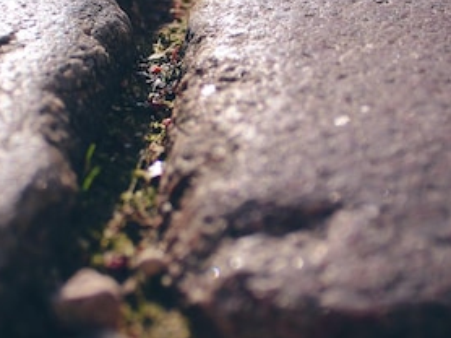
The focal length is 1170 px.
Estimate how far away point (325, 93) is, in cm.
24.2
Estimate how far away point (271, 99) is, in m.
0.241
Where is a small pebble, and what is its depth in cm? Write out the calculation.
Pixel: (90, 301)
Endpoints: (52, 303), (122, 299)
Span in the image = √((122 - 52)² + (303 - 299)²) = 70 px
Actual span ≈ 1.3 cm
Distance = focal length × actual span / span in the image = 1170 × 1.3 / 70 = 21.7 cm
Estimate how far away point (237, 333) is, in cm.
21.3
